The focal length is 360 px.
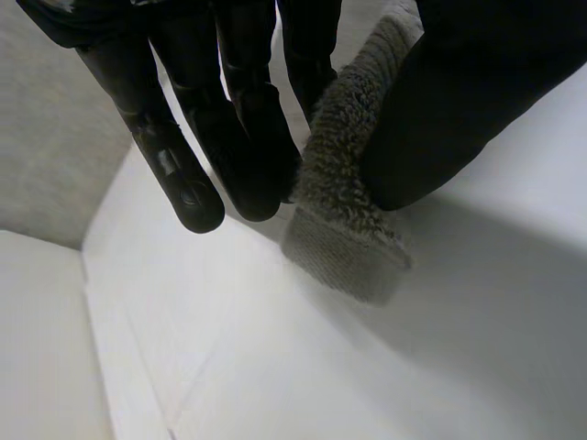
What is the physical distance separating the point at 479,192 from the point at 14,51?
27.48 inches

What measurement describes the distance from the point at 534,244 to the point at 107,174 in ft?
2.361

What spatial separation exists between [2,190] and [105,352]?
0.395 m

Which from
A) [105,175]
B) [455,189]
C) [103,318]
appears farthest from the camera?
[105,175]

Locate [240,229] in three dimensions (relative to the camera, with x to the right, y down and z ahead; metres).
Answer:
(-0.047, 0.006, 0.317)

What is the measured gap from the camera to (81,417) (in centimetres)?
35.2

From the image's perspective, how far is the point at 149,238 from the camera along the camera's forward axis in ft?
1.503

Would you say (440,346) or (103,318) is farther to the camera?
(103,318)

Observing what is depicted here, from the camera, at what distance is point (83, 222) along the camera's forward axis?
703 millimetres

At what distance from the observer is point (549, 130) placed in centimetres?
17.7

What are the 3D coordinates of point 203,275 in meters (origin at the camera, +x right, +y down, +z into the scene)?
(-0.085, 0.049, 0.334)

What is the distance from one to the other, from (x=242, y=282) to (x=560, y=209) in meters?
0.213

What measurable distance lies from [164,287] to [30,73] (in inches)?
18.46

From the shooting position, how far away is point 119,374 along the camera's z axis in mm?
383

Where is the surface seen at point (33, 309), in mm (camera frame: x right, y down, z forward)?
(-345, 114, 472)

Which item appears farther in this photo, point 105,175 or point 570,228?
point 105,175

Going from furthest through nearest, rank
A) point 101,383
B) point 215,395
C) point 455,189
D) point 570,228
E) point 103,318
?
point 103,318 > point 101,383 > point 215,395 > point 455,189 > point 570,228

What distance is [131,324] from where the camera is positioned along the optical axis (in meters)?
0.405

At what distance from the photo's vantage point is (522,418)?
14.4cm

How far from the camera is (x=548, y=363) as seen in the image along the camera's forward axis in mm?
144

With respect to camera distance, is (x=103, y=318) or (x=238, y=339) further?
(x=103, y=318)

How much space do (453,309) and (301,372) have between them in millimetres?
98

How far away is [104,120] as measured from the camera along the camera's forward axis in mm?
660
